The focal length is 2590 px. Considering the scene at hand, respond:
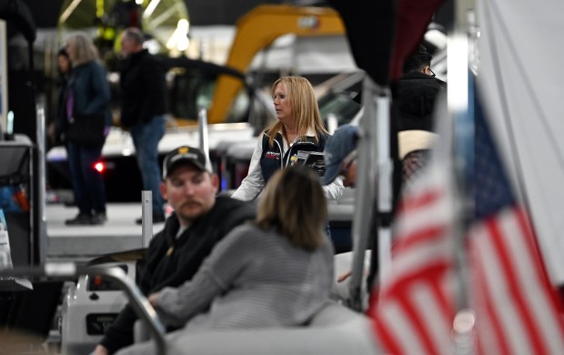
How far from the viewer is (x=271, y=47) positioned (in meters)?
50.8

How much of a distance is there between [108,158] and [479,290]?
23.7 meters

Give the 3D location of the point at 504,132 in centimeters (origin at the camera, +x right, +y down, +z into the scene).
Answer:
(87, -18, 1013)

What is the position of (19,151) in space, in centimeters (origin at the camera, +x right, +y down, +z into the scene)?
(-206, -20, 2037)

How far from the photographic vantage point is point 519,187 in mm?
10072

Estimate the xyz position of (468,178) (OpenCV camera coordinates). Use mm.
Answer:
(730, 5, 10126)

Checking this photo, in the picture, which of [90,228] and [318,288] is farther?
[90,228]

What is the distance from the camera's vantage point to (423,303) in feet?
30.2

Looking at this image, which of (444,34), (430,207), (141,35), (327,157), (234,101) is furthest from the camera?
(234,101)

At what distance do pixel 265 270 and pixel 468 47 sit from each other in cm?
121

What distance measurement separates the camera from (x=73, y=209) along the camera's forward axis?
3014 centimetres

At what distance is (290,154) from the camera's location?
14.9 metres

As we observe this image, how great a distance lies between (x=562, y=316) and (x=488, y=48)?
3.84ft

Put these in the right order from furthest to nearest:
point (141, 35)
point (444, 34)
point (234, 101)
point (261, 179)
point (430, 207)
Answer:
1. point (234, 101)
2. point (444, 34)
3. point (141, 35)
4. point (261, 179)
5. point (430, 207)

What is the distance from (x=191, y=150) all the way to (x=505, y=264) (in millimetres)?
2145

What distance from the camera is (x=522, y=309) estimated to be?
377 inches

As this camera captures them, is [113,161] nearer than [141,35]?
No

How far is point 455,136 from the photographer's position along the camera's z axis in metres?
9.94

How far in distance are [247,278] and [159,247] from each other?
1.69 m

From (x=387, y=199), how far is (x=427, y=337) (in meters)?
1.34

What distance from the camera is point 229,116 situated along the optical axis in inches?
1796

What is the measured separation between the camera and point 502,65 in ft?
33.9

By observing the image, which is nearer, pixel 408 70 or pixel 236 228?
pixel 236 228
